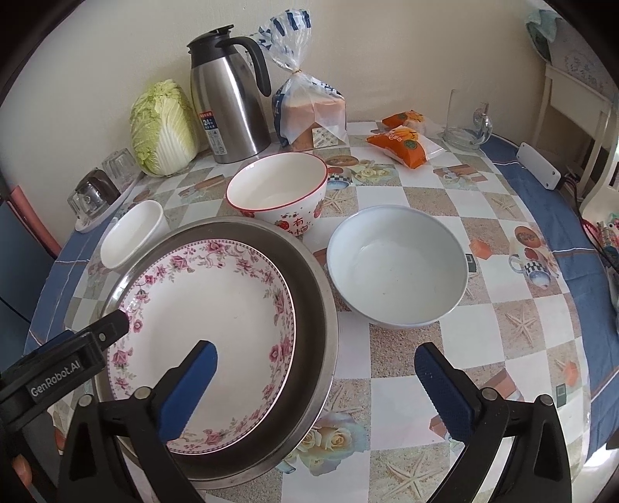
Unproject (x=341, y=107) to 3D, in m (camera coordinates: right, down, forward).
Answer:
(0.044, -0.271, 0.319)

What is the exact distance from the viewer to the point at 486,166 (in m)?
0.320

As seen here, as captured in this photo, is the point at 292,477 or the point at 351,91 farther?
the point at 351,91

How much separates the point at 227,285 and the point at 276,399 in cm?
11.6

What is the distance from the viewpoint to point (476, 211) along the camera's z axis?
0.259 meters

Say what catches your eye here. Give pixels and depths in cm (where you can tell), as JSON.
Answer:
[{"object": "white square bowl", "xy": [134, 232], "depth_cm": 28.1}, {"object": "white power strip", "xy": [540, 165]}, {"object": "wide steel pan", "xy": [310, 271], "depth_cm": 17.0}, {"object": "pale round bowl", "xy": [399, 267], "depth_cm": 20.7}, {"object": "red-rimmed bowl", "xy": [277, 190], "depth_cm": 30.5}, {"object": "glass mug", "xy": [464, 128]}]

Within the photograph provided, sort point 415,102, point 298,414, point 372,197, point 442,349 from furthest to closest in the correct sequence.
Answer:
point 415,102 → point 372,197 → point 442,349 → point 298,414

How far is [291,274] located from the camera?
175 millimetres

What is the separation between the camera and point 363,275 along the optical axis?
0.678ft

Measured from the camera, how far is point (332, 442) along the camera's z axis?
0.148 metres

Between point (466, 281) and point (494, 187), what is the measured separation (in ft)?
0.878

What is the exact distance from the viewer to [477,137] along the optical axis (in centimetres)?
31.1

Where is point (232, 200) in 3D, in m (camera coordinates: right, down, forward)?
(-0.088, -0.078, 0.239)

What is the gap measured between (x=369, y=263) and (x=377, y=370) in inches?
3.69

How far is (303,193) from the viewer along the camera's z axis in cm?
30.0

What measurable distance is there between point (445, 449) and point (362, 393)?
8.7cm

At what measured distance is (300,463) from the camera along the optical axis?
0.139 metres

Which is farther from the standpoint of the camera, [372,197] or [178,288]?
[372,197]
